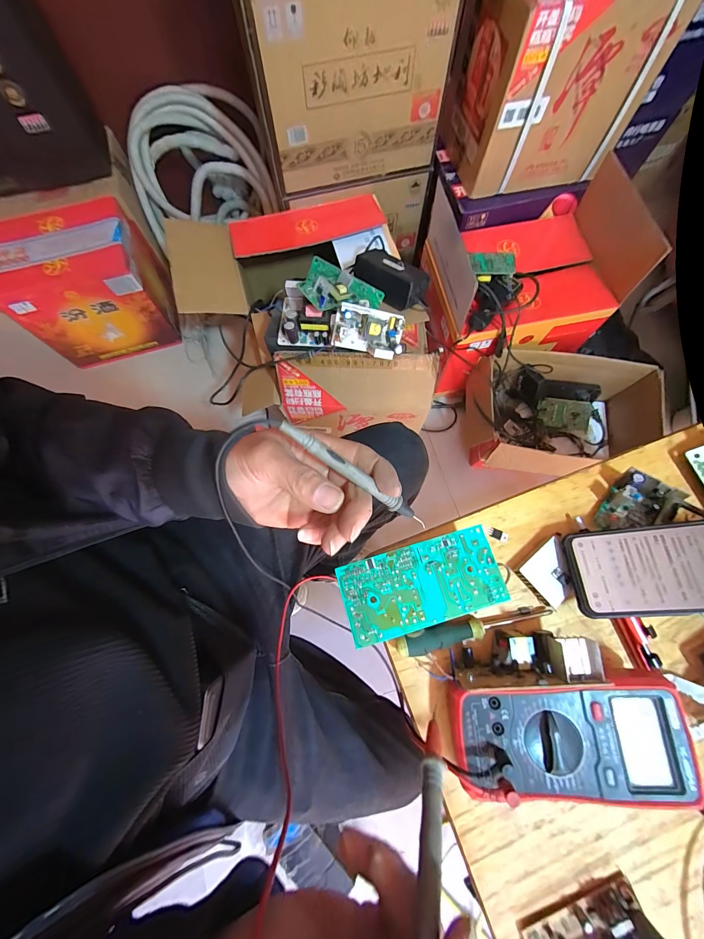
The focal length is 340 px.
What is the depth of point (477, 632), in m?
0.321
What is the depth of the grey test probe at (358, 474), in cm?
24.3
